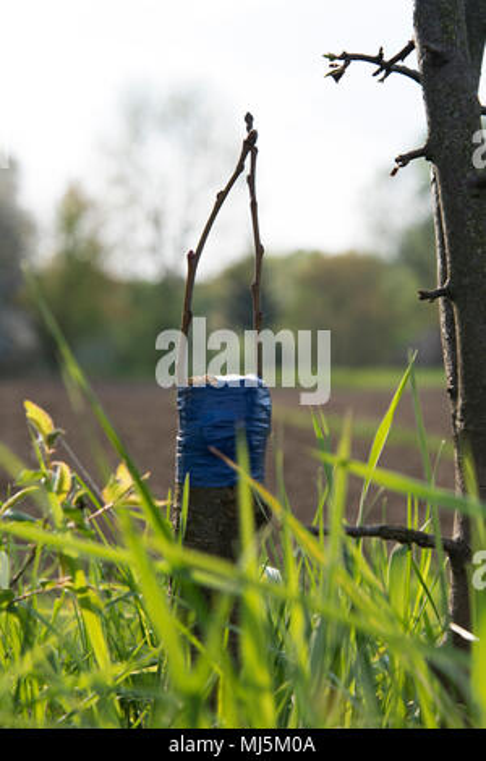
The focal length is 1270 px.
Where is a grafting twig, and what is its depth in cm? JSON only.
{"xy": [258, 246], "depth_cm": 84.7}
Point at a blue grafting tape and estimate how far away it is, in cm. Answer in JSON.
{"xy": [221, 428], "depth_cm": 78.6}
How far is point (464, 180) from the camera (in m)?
0.853
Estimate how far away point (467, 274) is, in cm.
85.2
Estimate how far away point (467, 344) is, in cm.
84.9
